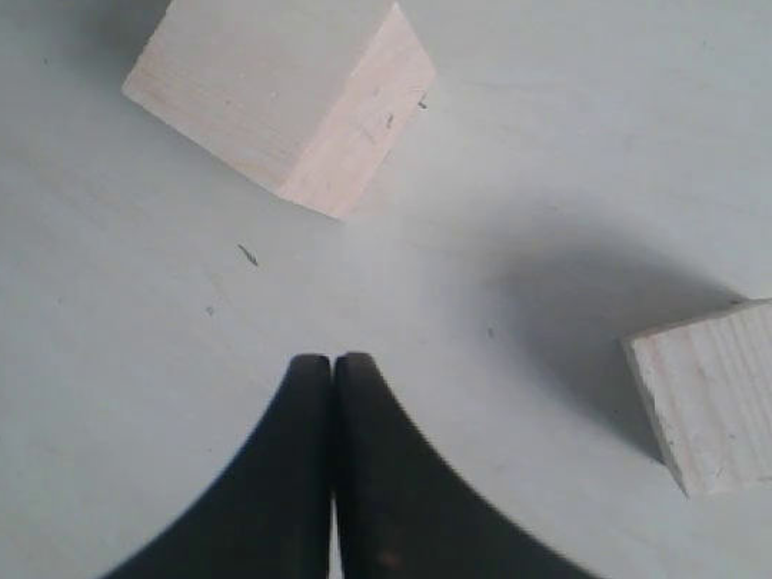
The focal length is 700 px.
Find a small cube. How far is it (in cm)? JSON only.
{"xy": [289, 67], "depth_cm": 25.0}
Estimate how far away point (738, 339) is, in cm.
22.1
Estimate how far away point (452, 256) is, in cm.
30.4
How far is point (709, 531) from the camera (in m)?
0.259
